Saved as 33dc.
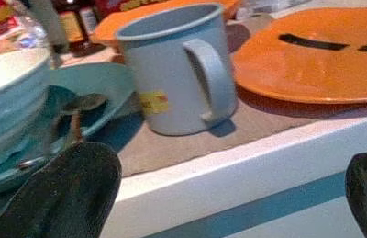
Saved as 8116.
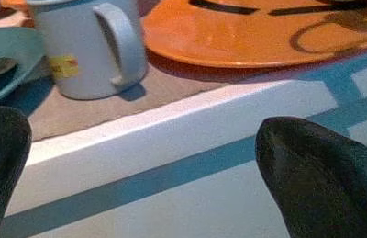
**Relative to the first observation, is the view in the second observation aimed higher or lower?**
Lower.

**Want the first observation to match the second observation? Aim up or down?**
Down.

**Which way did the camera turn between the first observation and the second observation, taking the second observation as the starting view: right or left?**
Left.

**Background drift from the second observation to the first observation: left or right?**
Right.

